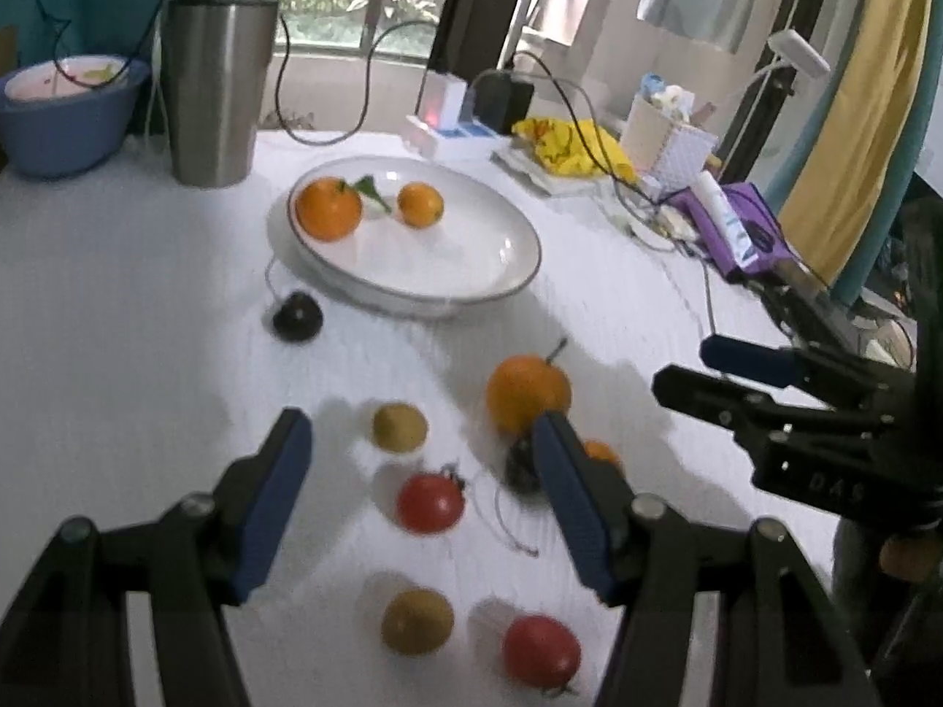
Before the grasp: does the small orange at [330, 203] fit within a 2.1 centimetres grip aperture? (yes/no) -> no
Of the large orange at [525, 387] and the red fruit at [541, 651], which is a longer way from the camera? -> the large orange
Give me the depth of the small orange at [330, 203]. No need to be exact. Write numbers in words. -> twenty-seven centimetres
